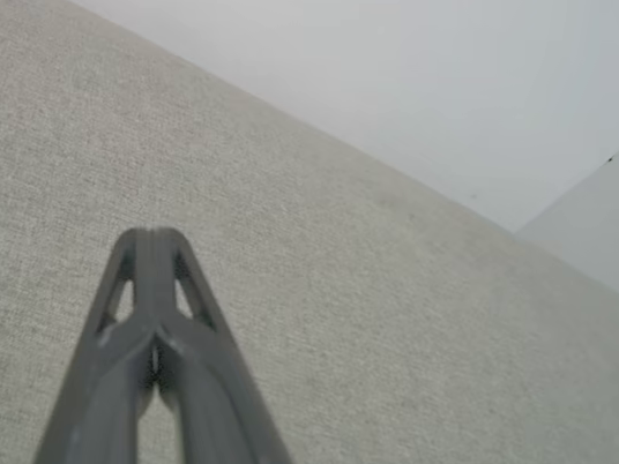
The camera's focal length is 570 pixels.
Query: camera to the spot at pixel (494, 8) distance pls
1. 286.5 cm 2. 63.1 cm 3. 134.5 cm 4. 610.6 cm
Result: 2
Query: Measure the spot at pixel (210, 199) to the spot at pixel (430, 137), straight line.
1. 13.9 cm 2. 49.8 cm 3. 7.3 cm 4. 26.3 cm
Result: 2
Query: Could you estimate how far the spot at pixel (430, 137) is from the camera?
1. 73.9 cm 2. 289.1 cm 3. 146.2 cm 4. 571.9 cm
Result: 1
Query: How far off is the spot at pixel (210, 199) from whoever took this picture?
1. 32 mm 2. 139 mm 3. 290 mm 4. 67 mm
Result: 3
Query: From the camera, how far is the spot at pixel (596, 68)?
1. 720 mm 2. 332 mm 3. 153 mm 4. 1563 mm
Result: 1
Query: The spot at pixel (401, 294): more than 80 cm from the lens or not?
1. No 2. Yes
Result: 1
